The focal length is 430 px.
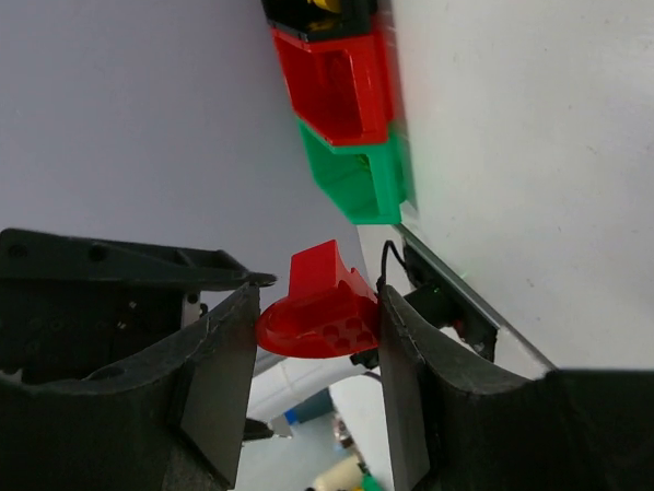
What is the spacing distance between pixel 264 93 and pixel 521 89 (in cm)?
43.1

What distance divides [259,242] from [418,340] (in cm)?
70.2

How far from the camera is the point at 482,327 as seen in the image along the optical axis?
1.676ft

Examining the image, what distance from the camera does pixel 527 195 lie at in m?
0.346

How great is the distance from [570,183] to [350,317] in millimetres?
237

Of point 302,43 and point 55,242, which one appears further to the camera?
point 302,43

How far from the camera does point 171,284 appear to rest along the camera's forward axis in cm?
18.7

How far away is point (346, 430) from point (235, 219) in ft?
7.355

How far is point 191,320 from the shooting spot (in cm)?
24.2

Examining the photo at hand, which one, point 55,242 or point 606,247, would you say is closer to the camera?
point 55,242

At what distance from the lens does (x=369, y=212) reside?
584 mm

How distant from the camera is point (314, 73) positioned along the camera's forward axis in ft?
1.924

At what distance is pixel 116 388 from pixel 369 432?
2320mm

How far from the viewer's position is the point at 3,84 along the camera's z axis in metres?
0.515

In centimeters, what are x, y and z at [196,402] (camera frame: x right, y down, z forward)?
(-2.5, 3.0, 8.3)

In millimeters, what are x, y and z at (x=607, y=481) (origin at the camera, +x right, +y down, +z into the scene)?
(19, 16, 29)

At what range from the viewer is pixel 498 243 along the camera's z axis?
1.375 feet

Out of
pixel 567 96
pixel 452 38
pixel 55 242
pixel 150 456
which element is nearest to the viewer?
pixel 150 456

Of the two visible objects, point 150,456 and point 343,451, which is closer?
point 150,456

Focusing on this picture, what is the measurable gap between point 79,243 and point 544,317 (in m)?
0.385

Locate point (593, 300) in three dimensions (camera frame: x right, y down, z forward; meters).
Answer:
(0.206, 0.042, 0.327)

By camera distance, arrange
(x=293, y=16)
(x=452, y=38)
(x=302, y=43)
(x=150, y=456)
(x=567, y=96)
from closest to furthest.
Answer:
(x=150, y=456)
(x=567, y=96)
(x=452, y=38)
(x=302, y=43)
(x=293, y=16)

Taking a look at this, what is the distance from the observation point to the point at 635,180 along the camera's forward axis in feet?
0.814
